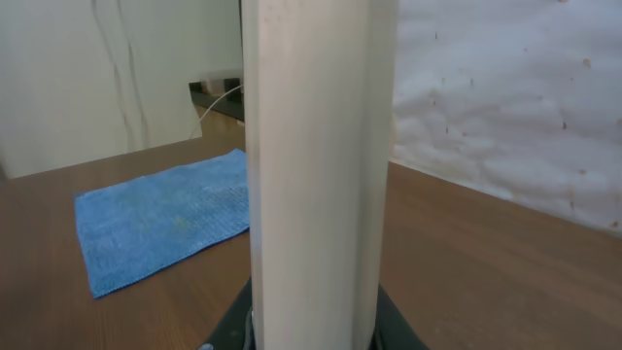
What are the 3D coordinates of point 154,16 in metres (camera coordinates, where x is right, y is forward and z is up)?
(-0.697, 1.423, 0.725)

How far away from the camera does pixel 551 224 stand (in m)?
0.386

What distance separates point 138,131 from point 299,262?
167.2 cm

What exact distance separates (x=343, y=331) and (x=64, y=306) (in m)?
0.360

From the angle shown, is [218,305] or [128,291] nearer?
[218,305]

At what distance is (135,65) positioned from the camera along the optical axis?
4.684 ft

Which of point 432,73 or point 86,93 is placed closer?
point 432,73

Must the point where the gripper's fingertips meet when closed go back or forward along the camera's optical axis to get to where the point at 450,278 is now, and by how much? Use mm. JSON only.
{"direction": "forward", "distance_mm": 215}

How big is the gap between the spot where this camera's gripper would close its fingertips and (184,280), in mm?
278

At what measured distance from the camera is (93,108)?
1370 mm

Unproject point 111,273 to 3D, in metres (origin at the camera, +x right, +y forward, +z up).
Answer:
(-0.217, 0.347, -0.106)

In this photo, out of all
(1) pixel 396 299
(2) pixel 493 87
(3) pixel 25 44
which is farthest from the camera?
(3) pixel 25 44

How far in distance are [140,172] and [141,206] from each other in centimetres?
16.9

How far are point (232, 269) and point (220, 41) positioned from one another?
5.109ft

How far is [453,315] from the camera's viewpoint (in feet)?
0.895

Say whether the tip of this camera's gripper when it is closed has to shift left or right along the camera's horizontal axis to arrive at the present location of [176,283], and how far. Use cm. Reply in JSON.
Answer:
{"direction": "left", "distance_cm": 13.7}

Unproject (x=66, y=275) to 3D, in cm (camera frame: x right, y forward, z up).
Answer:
(-26.9, 35.0, -10.9)

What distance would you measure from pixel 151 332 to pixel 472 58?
501 mm

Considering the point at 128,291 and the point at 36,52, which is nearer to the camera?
the point at 128,291

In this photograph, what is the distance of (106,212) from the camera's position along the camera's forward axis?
479 millimetres

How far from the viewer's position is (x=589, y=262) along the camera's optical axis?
321 mm

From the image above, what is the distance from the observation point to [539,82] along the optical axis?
0.383 metres

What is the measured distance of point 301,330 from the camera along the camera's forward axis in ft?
0.199

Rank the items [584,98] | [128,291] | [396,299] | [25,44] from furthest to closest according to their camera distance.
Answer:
[25,44] > [584,98] > [128,291] > [396,299]

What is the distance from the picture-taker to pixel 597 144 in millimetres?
354

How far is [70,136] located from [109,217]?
1166 millimetres

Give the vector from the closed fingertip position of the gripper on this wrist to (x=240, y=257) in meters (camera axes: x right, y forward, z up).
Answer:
(-0.078, 0.264, -0.061)
